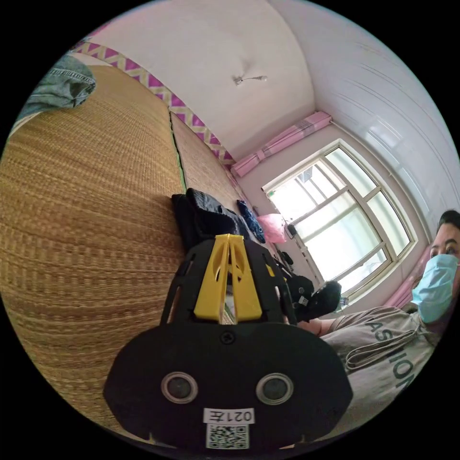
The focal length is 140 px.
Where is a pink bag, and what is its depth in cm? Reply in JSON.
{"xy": [273, 225], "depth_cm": 144.1}
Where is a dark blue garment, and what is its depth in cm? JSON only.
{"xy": [249, 218], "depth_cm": 103.6}
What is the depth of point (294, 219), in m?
2.04
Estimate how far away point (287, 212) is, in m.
2.13
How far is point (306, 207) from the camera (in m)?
1.99
